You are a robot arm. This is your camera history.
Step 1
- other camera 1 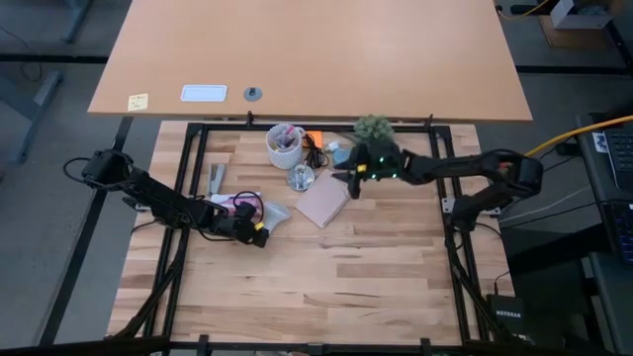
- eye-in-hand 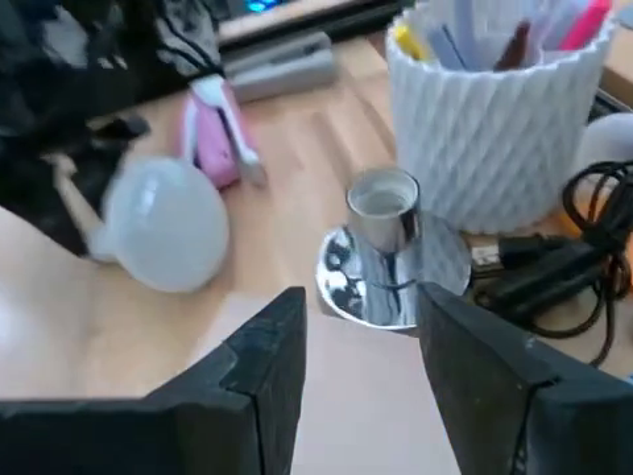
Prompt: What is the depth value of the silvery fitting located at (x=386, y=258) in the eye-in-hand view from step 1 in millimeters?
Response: 235

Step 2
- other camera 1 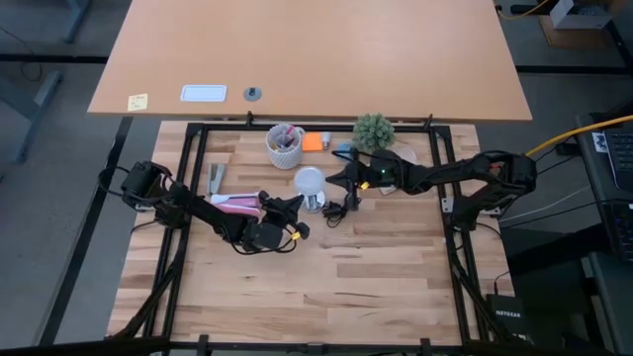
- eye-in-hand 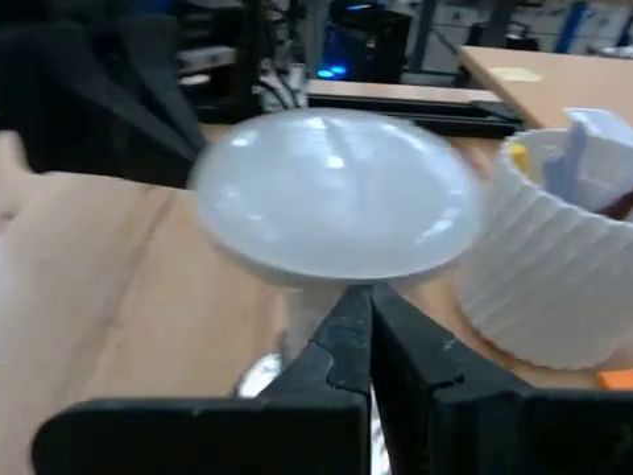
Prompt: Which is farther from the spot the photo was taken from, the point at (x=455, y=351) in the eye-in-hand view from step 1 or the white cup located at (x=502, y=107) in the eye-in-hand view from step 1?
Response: white cup located at (x=502, y=107) in the eye-in-hand view from step 1

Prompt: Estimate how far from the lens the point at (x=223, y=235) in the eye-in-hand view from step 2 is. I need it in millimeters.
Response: 126

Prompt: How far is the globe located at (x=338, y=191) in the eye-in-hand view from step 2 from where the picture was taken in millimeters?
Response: 139

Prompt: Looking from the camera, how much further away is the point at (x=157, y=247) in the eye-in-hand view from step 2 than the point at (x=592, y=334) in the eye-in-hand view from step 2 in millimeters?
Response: 101

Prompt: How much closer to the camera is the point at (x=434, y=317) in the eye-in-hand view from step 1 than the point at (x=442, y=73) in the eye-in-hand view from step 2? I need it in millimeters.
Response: 2986

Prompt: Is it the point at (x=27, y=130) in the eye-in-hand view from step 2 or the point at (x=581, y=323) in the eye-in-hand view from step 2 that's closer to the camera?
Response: point at (x=27, y=130) in the eye-in-hand view from step 2

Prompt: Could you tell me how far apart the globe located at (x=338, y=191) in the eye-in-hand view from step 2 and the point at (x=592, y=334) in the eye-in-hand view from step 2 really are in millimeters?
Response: 207

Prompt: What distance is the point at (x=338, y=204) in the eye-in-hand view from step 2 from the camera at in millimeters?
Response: 135

